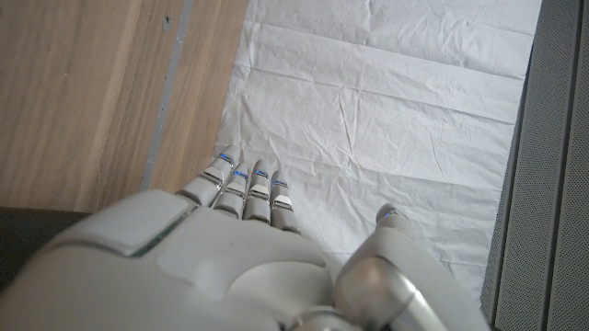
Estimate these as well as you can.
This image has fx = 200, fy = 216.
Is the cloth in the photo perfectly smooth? No, the cloth is wrinkled and creased.
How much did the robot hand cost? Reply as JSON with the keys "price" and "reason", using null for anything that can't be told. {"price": null, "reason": "The photo does not show what the robot hand cost."}
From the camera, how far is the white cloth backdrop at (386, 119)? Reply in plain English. Approximately 557mm.
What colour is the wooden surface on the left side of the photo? The wooden surface is light brown.
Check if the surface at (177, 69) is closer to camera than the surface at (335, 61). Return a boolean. true
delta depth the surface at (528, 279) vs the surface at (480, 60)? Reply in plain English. About 467mm further away.
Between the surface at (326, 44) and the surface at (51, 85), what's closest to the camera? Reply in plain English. The surface at (51, 85), I think.
